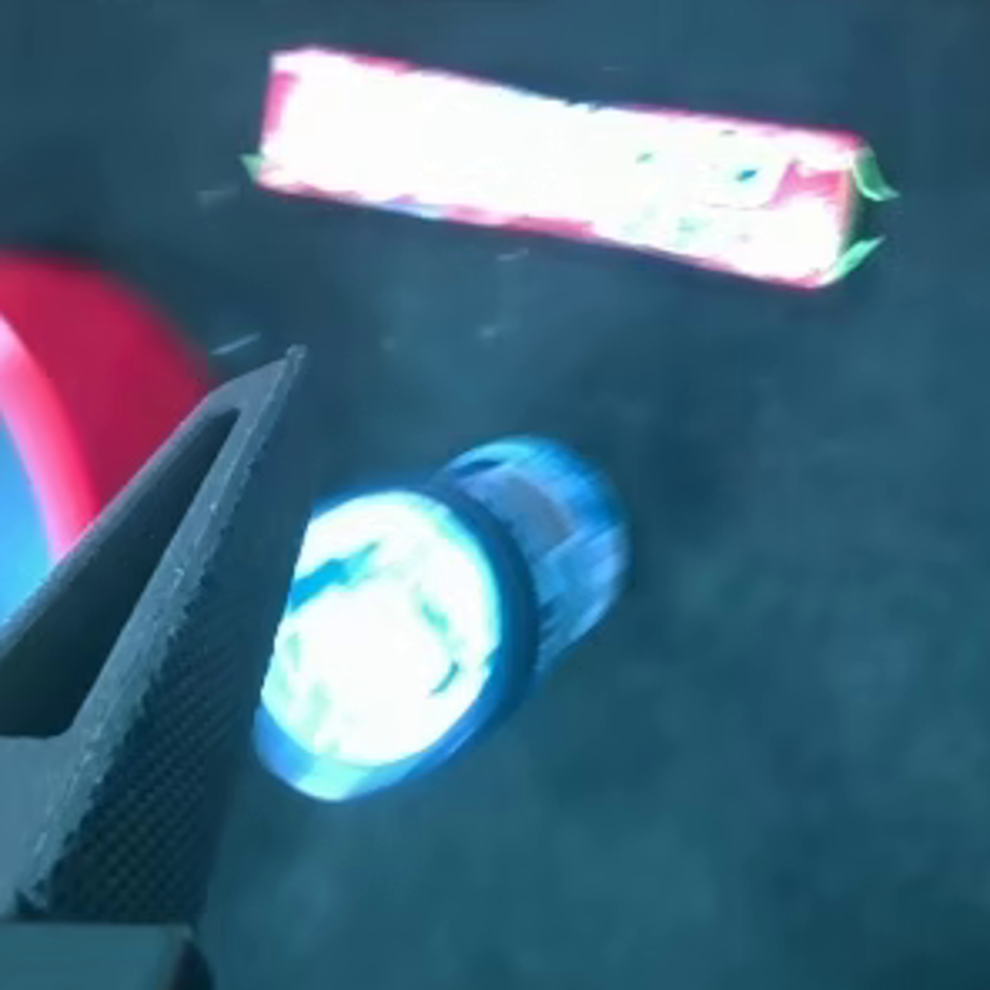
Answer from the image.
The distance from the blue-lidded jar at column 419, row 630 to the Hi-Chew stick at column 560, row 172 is 101 millimeters.
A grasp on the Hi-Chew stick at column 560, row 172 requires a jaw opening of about 27 millimeters.
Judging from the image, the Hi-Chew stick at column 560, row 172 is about 129 millimeters long.
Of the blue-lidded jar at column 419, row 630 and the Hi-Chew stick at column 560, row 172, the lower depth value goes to the blue-lidded jar.
